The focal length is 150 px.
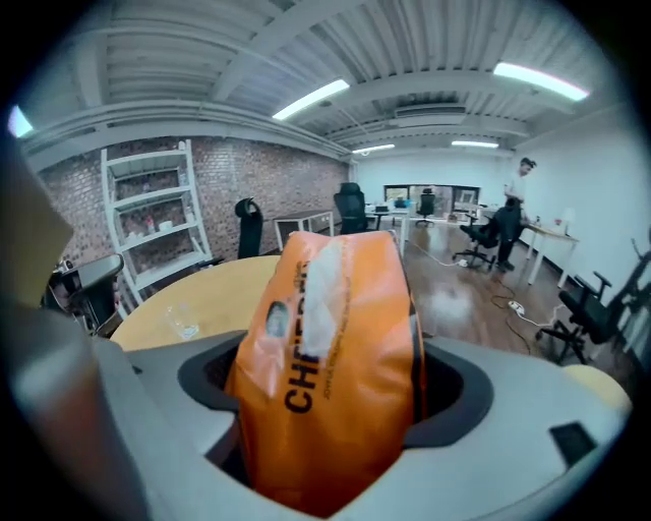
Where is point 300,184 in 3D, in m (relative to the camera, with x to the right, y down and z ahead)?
(-0.688, -1.897, 3.679)

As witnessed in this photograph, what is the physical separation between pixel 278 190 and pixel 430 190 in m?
4.79

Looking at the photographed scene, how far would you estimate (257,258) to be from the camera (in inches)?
33.07

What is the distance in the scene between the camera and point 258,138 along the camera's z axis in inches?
95.34

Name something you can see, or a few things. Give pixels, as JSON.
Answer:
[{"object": "glossy orange foil snack bag", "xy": [337, 346]}]

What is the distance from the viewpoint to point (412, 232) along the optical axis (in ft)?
12.25

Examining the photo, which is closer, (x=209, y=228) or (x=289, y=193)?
(x=209, y=228)

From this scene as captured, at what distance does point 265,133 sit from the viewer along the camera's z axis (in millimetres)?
2511

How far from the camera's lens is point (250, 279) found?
0.62 meters

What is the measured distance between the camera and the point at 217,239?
7.177 feet

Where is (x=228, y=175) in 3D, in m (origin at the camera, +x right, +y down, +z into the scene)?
(-1.678, -1.412, 2.156)

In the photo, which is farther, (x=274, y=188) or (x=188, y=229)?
(x=274, y=188)

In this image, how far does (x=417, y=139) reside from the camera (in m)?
3.59

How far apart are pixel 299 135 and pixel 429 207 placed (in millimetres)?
4387

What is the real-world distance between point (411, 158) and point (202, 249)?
6065mm

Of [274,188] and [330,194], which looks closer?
[274,188]

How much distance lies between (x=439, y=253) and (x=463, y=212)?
3661 millimetres

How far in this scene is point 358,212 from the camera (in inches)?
82.08
